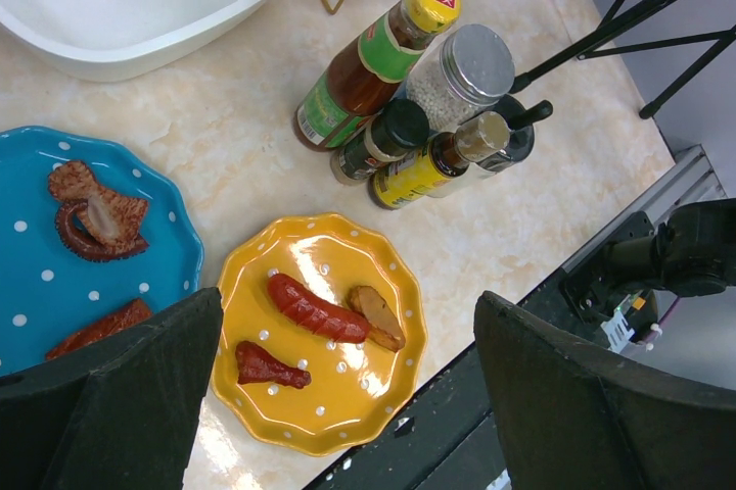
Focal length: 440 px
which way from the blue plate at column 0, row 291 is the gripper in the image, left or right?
Right.
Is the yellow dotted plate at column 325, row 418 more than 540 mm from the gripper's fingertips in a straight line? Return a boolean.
False
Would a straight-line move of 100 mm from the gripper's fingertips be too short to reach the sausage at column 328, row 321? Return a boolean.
True
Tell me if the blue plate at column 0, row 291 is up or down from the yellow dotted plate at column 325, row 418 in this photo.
Up.
